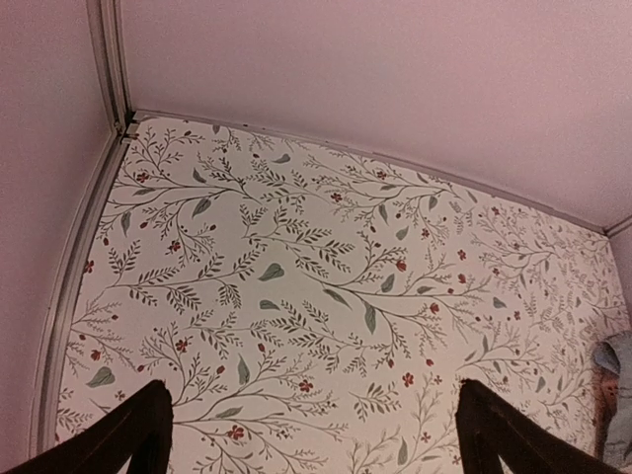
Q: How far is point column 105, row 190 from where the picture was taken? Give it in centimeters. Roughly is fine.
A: The camera sees point column 105, row 190 at a depth of 38 cm.
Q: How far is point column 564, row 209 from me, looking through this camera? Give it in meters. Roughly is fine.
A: In camera coordinates, point column 564, row 209 has a depth of 0.64 m.
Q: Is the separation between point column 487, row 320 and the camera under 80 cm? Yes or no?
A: Yes.
